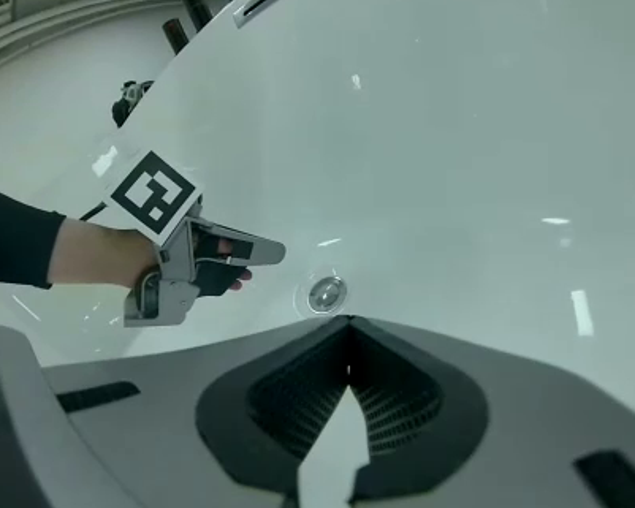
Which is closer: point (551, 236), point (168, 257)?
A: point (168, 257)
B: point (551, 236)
A
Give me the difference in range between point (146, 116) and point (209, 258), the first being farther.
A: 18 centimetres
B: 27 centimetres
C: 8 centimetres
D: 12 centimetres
B
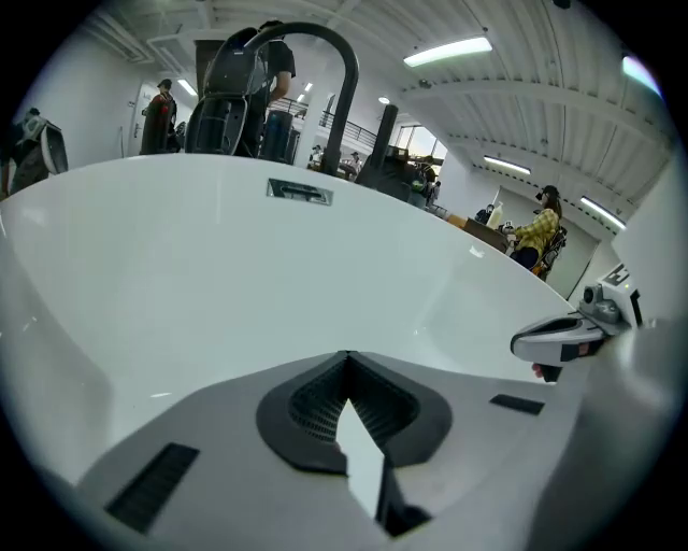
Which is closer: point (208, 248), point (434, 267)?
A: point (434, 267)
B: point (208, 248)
B
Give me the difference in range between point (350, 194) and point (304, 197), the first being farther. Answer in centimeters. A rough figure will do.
4 centimetres
